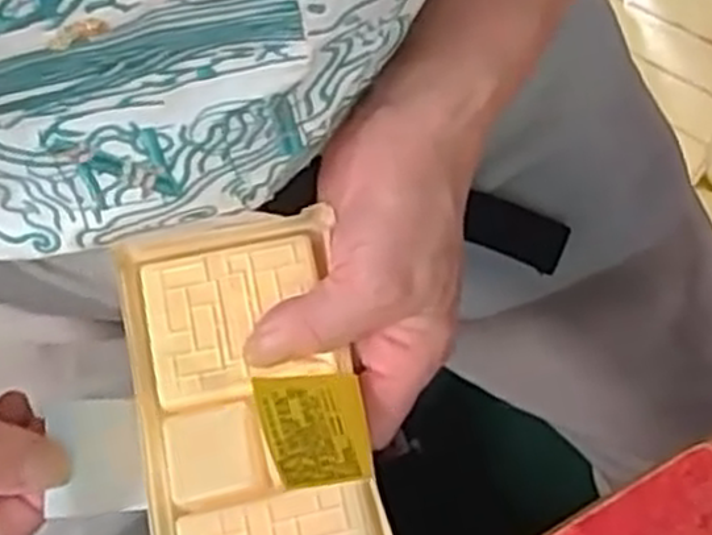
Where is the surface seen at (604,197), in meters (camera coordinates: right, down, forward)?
(0.122, -0.034, 0.465)

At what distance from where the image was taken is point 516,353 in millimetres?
546

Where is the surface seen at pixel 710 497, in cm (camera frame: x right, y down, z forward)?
(12.1, 7.8, 32.5)

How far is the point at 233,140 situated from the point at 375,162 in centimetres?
5.0

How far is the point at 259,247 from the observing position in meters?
0.356

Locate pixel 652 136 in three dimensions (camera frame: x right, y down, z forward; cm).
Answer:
(15.6, -6.9, 50.1)

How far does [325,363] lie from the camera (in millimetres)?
342

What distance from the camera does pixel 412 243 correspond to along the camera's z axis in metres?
0.311

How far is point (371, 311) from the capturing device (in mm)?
315

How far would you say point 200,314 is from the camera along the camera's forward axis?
0.350 metres

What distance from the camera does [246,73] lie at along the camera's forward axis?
10.84 inches

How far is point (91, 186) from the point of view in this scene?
0.300 m

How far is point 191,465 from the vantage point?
33.2 centimetres
